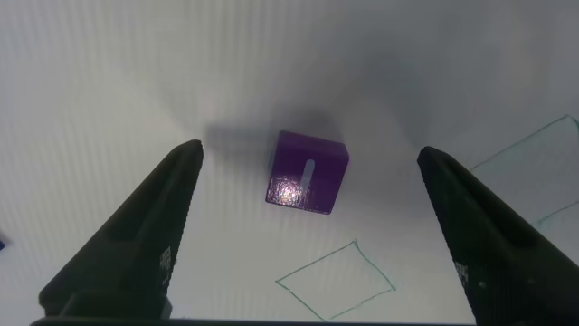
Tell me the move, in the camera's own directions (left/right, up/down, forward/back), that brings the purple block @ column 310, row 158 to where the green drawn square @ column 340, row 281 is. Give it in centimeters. right 2.1, down 6.8, forward 4.9
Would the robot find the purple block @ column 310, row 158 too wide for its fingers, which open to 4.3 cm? no
